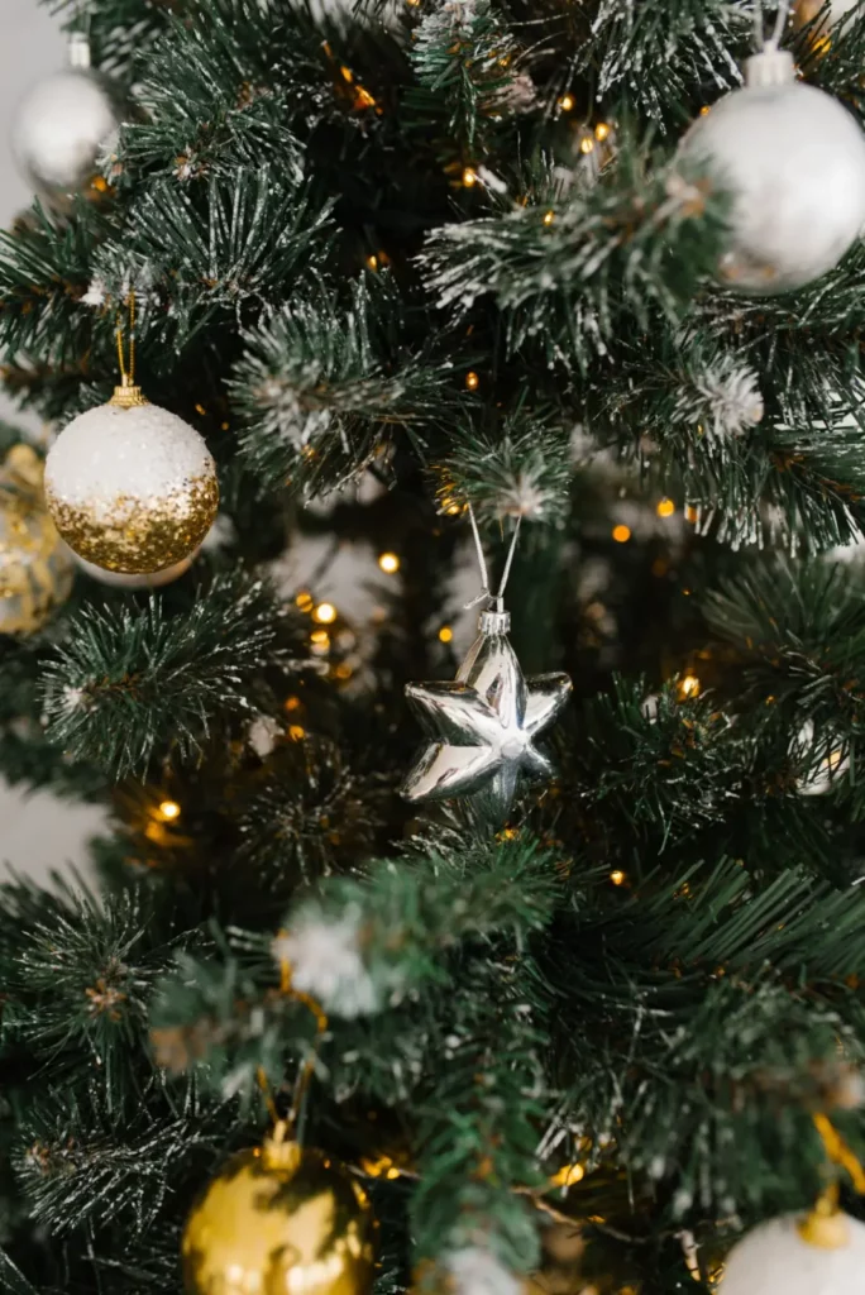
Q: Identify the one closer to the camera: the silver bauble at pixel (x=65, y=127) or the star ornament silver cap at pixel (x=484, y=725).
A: the star ornament silver cap
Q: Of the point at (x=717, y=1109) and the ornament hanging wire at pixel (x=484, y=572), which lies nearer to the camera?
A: the point at (x=717, y=1109)
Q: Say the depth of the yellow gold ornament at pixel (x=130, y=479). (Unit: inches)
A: 19.5 inches
